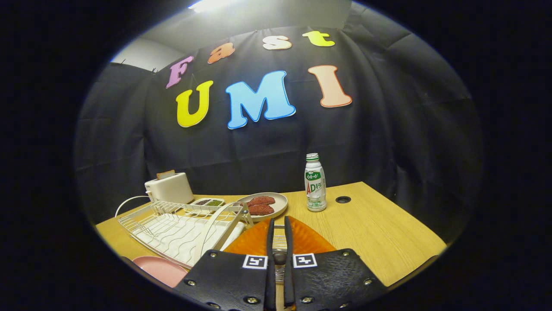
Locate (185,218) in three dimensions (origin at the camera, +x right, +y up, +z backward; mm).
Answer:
(-332, -232, -376)

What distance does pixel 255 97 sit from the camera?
612 millimetres

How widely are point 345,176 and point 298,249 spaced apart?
59.6cm

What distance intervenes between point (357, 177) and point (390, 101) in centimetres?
49.8

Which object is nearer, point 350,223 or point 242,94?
point 350,223

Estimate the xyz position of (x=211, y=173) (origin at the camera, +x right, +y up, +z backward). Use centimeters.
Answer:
(-36.2, -7.5, -69.4)

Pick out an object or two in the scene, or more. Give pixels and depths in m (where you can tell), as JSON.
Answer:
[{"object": "toaster", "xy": [169, 188], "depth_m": 0.462}, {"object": "white wire dish rack", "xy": [172, 229]}, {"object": "wooden table", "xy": [379, 233], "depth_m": 0.206}, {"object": "bottle", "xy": [315, 183], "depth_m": 0.374}, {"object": "orange plate", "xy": [310, 239]}, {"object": "metal spoon", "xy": [279, 242]}]

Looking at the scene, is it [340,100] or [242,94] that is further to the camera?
[242,94]

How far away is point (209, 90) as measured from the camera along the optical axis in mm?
660

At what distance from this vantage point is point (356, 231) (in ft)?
0.806

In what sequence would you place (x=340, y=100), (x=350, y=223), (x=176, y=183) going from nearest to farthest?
(x=350, y=223) → (x=176, y=183) → (x=340, y=100)

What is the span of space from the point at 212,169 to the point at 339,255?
2.436 feet

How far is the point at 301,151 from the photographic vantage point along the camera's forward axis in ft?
1.997

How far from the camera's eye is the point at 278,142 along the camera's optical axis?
62.0 centimetres

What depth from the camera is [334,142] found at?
0.588 m

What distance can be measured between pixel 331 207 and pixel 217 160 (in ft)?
1.915

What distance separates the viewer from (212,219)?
0.611ft

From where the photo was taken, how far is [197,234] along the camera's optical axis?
293 mm
